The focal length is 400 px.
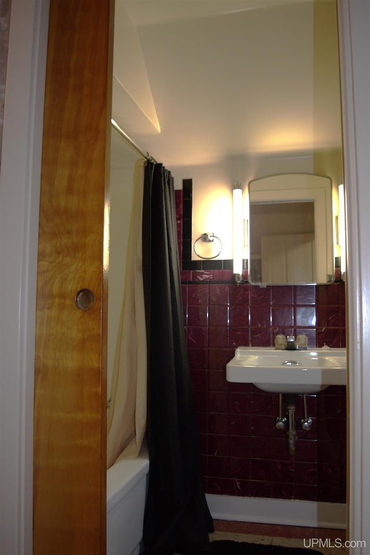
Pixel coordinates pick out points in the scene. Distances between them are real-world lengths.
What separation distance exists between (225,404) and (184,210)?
115 centimetres

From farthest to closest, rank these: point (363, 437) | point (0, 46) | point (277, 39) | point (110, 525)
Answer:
point (277, 39)
point (110, 525)
point (0, 46)
point (363, 437)

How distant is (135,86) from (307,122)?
0.93 metres

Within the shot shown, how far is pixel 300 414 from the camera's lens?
2.18 meters

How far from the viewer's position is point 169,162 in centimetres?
243

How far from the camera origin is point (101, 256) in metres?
0.95

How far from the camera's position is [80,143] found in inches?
38.6

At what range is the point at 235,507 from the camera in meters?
2.21

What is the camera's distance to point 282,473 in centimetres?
218

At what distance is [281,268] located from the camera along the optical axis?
223 cm

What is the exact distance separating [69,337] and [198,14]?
5.00 ft

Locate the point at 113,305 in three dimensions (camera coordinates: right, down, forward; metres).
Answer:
(-0.47, 0.18, 2.58)

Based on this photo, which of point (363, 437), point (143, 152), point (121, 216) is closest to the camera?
point (363, 437)

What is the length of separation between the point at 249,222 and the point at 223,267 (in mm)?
299

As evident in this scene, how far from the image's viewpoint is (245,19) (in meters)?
1.75

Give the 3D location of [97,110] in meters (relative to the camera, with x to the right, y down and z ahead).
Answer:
(-0.21, -0.41, 0.98)

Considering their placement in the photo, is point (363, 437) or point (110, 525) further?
point (110, 525)

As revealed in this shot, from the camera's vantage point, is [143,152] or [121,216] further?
[121,216]

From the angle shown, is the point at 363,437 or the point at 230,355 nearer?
the point at 363,437

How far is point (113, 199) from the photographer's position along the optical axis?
2.63 metres

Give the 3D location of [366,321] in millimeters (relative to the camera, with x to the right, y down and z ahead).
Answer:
(382, 92, 837)

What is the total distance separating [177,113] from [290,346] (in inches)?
55.3

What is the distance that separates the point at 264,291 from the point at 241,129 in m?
0.91
